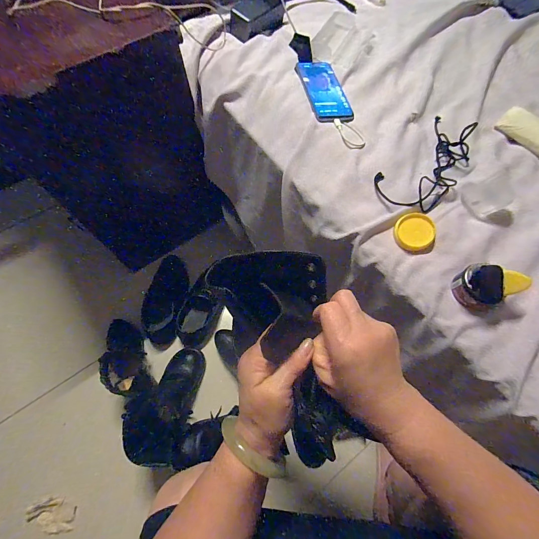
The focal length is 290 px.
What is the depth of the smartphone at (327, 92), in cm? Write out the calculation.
Edges: (315, 61), (341, 121)
Actual size across the view ~ 12.4 cm
Apparent size = sqrt((341 - 315)**2 + (121 - 61)**2) = 65 px
Distance from the camera = focal length * actual size / apparent size = 290 * 12.4 / 65 = 55.3 cm
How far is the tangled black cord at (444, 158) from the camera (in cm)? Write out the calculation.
Edges: (391, 204), (477, 122)
Actual size across the view ~ 19.2 cm
Apparent size = sqrt((477 - 391)**2 + (204 - 122)**2) = 119 px
Distance from the camera = focal length * actual size / apparent size = 290 * 19.2 / 119 = 46.8 cm
